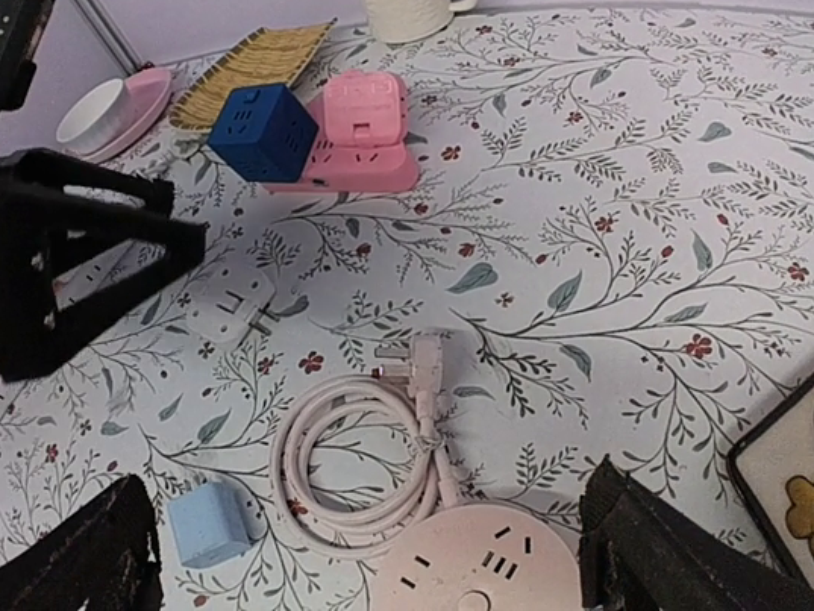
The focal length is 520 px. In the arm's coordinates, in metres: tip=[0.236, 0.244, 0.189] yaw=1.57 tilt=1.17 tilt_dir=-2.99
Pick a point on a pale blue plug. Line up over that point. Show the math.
Pale blue plug: pixel (205, 516)
Spot straight below the gripper: (483, 559)
Gap right in the image ~ -0.157 m
Gap up in the image ~ 0.032 m
Image right, in the arm's axes = (cos(yaw), sin(yaw)) = (cos(1.57), sin(1.57)) = (0.001, 1.000)
Image up, in the arm's axes = (-sin(yaw), cos(yaw)) = (-1.000, 0.001)
Move = gap right * image right + gap up * image up = -0.157 * (0.001, 1.000) + 0.032 * (-1.000, 0.001) = (-0.032, -0.157) m
Target = tip + move = (0.236, 0.244) + (-0.032, -0.157) = (0.204, 0.087) m
Distance to move = sqrt((-0.032)**2 + (-0.157)**2) = 0.160 m
Lined up before the move (within 0.02 m)? 0.160 >= 0.02, so no
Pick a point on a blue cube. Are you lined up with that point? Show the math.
Blue cube: pixel (262, 134)
Spot straight below the gripper: (483, 559)
Gap right in the image ~ -0.110 m
Gap up in the image ~ 0.284 m
Image right, in the arm's axes = (cos(yaw), sin(yaw)) = (cos(1.57), sin(1.57)) = (0.001, 1.000)
Image up, in the arm's axes = (-sin(yaw), cos(yaw)) = (-1.000, 0.001)
Move = gap right * image right + gap up * image up = -0.110 * (0.001, 1.000) + 0.284 * (-1.000, 0.001) = (-0.284, -0.110) m
Target = tip + move = (0.236, 0.244) + (-0.284, -0.110) = (-0.048, 0.134) m
Distance to move = sqrt((-0.284)**2 + (-0.110)**2) = 0.305 m
Lined up (within 0.02 m)? 0.305 >= 0.02, so no
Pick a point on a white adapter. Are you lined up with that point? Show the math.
White adapter: pixel (229, 299)
Spot straight below the gripper: (483, 559)
Gap right in the image ~ -0.178 m
Gap up in the image ~ 0.208 m
Image right, in the arm's axes = (cos(yaw), sin(yaw)) = (cos(1.57), sin(1.57)) = (0.001, 1.000)
Image up, in the arm's axes = (-sin(yaw), cos(yaw)) = (-1.000, 0.001)
Move = gap right * image right + gap up * image up = -0.178 * (0.001, 1.000) + 0.208 * (-1.000, 0.001) = (-0.208, -0.178) m
Target = tip + move = (0.236, 0.244) + (-0.208, -0.178) = (0.028, 0.066) m
Distance to move = sqrt((-0.208)**2 + (-0.178)**2) = 0.274 m
Lined up (within 0.02 m)? 0.274 >= 0.02, so no
